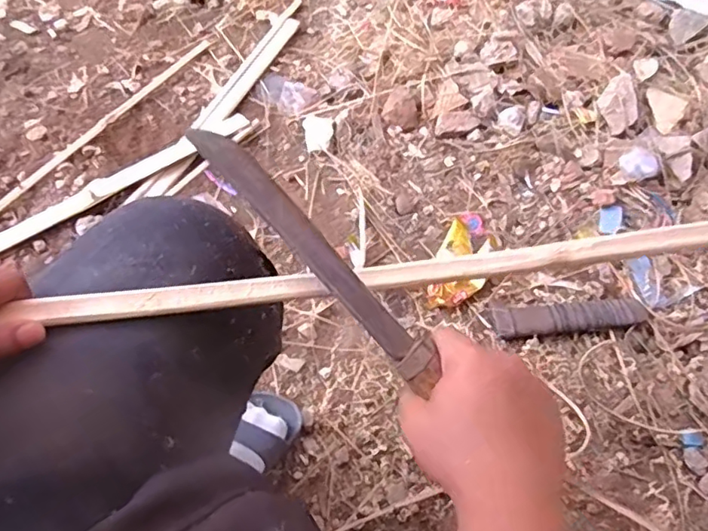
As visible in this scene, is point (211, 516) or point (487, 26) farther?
point (487, 26)

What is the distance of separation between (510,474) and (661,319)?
2.212 ft

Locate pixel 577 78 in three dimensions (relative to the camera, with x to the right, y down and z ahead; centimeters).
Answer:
(42.0, -35.1, 104.0)

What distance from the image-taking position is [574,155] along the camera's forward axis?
0.982m

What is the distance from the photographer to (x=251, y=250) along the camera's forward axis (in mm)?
442

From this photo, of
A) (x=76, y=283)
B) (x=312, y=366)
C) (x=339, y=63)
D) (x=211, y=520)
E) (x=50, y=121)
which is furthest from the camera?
(x=339, y=63)

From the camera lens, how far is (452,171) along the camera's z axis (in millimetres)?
968

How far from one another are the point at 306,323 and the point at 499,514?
1.782ft

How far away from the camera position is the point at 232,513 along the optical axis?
1.078 feet

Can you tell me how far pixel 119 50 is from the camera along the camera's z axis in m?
1.057

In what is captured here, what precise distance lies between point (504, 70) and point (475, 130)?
0.157 metres

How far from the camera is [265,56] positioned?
1.077m

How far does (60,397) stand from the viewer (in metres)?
0.364

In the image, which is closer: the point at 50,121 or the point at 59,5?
the point at 50,121

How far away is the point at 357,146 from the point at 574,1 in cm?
58.4

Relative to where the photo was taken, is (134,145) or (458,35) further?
(458,35)

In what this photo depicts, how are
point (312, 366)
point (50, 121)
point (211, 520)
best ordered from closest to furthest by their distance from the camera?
point (211, 520), point (312, 366), point (50, 121)

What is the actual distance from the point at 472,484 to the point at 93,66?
1.019 m

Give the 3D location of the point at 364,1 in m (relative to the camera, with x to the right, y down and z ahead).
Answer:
(0.022, -0.546, 1.162)

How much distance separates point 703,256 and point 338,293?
0.771 meters

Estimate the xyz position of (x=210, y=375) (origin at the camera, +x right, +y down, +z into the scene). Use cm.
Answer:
(-10.3, 7.9, 40.6)

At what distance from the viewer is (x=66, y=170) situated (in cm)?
91.7

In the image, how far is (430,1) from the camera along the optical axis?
1.147 metres
